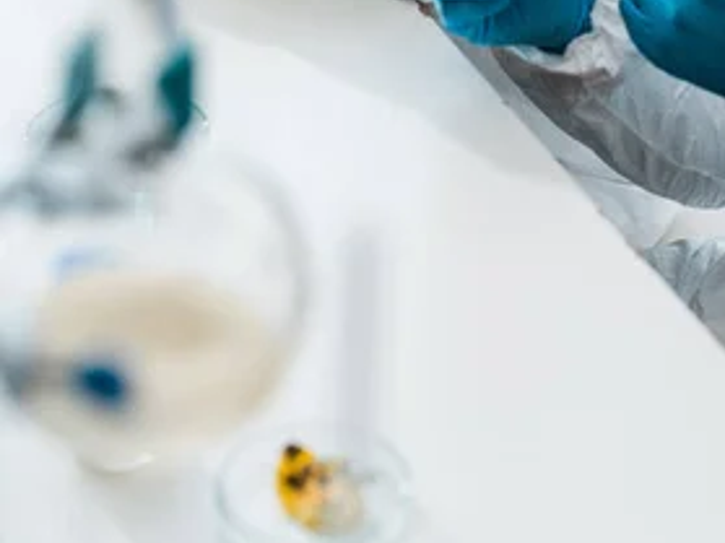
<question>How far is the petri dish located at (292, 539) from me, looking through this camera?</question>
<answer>Maybe 1.372 meters.</answer>
